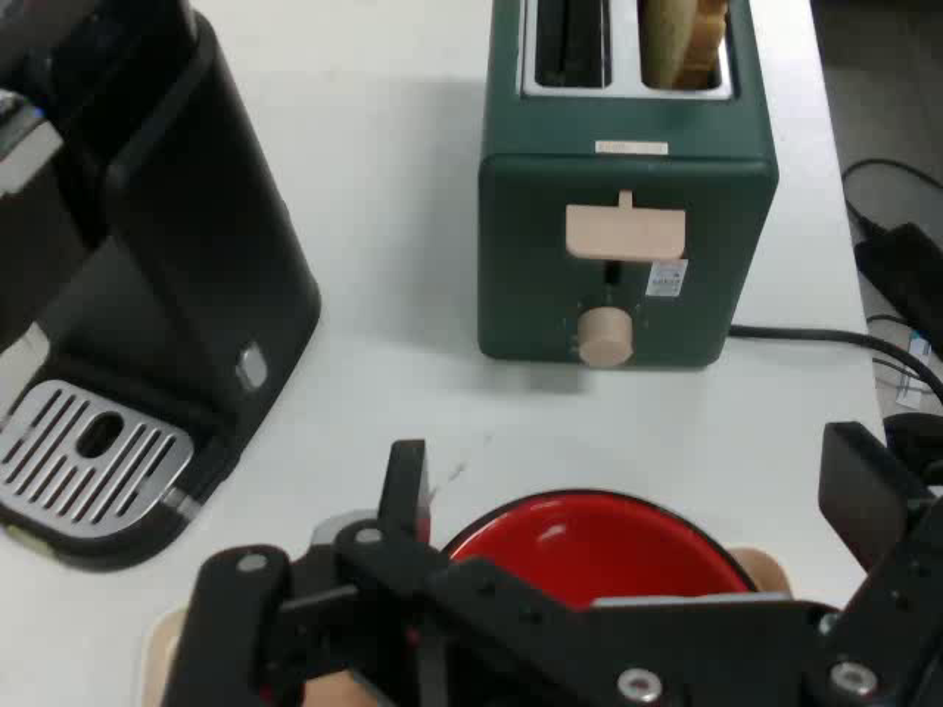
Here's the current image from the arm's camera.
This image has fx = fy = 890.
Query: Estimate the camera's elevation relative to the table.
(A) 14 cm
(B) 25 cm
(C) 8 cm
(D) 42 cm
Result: D
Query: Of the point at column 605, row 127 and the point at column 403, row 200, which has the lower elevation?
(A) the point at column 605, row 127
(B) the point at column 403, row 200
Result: B
